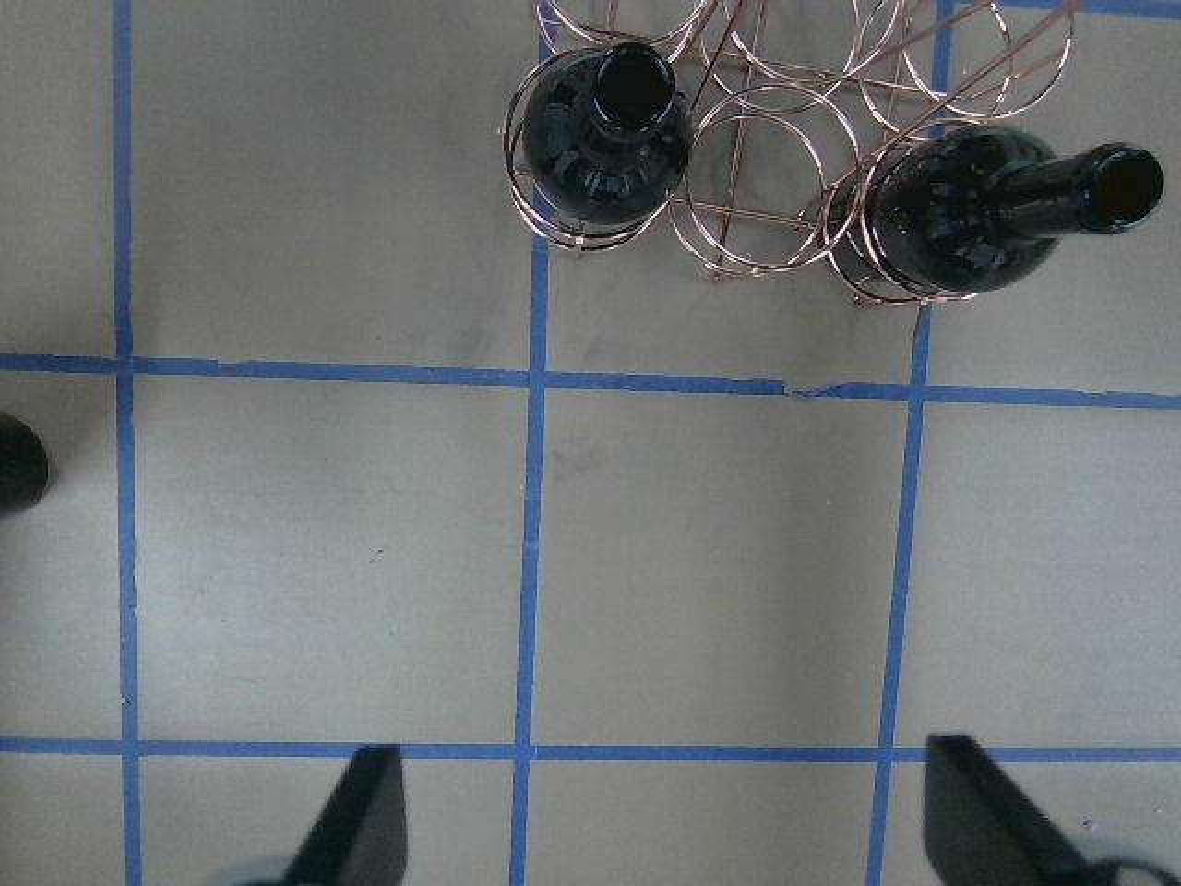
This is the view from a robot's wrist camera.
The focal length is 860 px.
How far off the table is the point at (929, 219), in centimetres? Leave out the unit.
16.1

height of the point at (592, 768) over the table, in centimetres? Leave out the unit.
0.0

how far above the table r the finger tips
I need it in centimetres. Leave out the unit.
37.5

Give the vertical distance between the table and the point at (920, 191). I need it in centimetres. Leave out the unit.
15.5

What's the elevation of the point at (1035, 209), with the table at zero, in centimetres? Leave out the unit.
22.0

